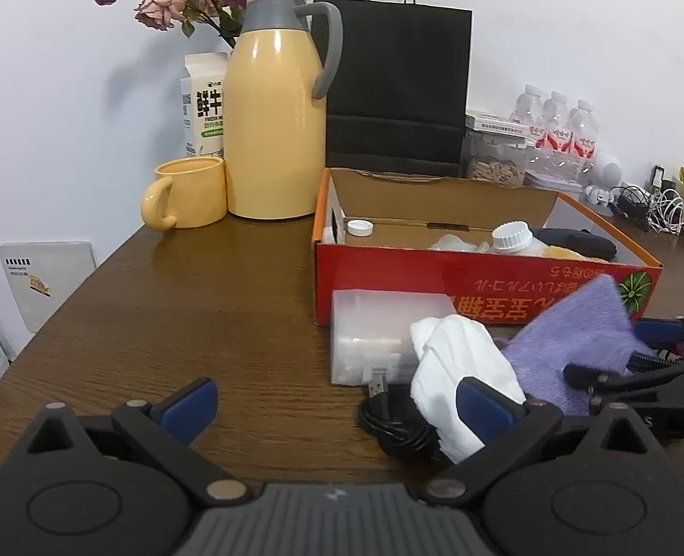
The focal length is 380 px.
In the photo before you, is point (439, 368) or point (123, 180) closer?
point (439, 368)

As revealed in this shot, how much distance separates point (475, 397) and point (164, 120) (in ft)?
2.489

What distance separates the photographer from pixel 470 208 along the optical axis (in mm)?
467

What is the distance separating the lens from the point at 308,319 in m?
0.296

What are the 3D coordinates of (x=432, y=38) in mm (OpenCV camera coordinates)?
(141, -369, 482)

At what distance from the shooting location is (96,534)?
0.038m

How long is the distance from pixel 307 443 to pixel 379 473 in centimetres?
4.3

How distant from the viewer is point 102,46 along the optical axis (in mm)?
558

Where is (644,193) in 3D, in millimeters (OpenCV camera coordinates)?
(653, -188, 599)

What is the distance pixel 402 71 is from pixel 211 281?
0.428 m

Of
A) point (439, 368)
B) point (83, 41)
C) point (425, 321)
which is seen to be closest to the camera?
point (439, 368)

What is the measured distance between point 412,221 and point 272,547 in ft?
1.501

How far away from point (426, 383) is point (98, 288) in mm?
328

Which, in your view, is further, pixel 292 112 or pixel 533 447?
pixel 292 112

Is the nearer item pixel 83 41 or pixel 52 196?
pixel 83 41

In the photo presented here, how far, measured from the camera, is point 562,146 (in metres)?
0.605

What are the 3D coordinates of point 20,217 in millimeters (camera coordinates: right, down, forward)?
(-886, -175, 739)

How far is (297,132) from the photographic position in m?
0.434

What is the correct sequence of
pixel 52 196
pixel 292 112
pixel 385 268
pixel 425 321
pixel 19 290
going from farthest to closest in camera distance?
pixel 19 290 > pixel 52 196 > pixel 292 112 > pixel 385 268 > pixel 425 321

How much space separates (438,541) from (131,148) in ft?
2.767

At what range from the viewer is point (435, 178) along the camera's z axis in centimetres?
44.6

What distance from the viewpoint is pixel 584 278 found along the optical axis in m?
0.260

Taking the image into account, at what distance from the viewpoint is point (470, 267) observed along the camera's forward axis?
25.4 centimetres
